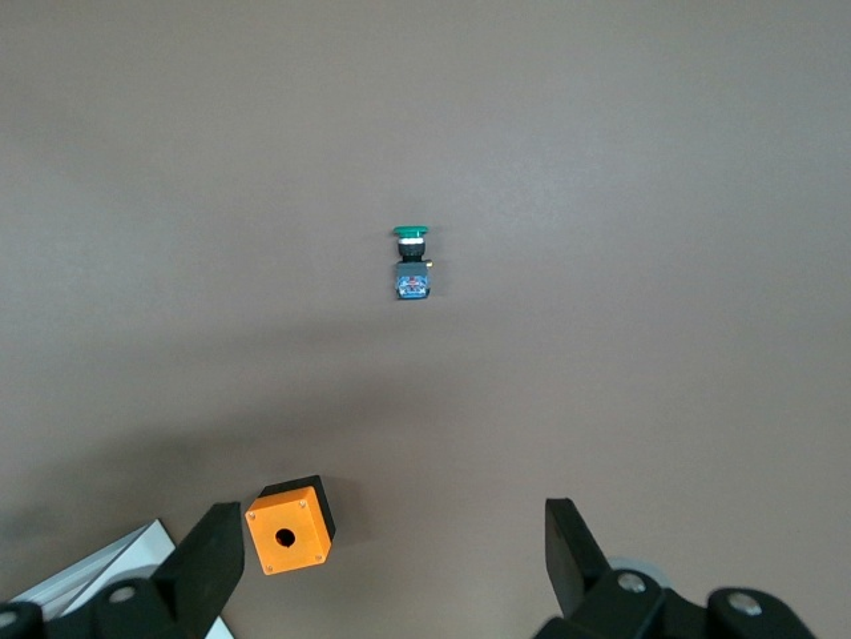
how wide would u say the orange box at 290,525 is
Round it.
9cm

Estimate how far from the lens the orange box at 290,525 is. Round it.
57cm

